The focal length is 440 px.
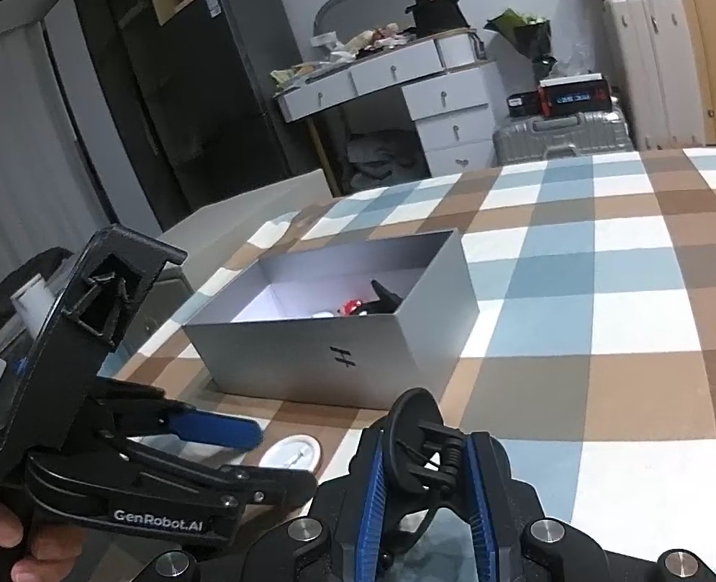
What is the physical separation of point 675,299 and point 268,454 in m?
0.265

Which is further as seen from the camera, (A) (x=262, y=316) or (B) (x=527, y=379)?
(A) (x=262, y=316)

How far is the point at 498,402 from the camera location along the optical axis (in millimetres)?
216

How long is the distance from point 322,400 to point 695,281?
25.5 cm

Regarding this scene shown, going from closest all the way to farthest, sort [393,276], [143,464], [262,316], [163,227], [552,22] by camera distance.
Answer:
[143,464]
[393,276]
[262,316]
[552,22]
[163,227]

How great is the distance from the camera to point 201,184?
8.173 feet

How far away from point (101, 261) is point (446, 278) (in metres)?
0.181

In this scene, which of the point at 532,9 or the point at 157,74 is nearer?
the point at 532,9

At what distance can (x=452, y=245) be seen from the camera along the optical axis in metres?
0.259

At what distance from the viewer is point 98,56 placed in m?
2.312

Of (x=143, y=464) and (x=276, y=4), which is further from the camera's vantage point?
(x=276, y=4)

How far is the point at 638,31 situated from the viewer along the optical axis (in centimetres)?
111.0

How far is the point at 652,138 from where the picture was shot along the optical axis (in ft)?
4.202

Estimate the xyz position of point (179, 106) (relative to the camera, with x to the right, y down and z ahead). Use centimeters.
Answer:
(-103.7, -104.2, 222.8)

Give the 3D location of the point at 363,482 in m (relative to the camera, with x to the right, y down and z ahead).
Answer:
(0.000, 0.040, 0.088)

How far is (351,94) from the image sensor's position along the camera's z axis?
5.855ft

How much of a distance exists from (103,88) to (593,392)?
10.690 feet

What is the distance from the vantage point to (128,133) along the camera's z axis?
8.387 ft

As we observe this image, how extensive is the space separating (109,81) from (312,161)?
1644mm

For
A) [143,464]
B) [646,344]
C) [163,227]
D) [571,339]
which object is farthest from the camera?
[163,227]

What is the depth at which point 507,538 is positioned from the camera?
0.065 metres

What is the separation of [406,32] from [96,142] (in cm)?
234.6

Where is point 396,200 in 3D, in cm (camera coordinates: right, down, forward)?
(5.1, -12.7, 61.4)
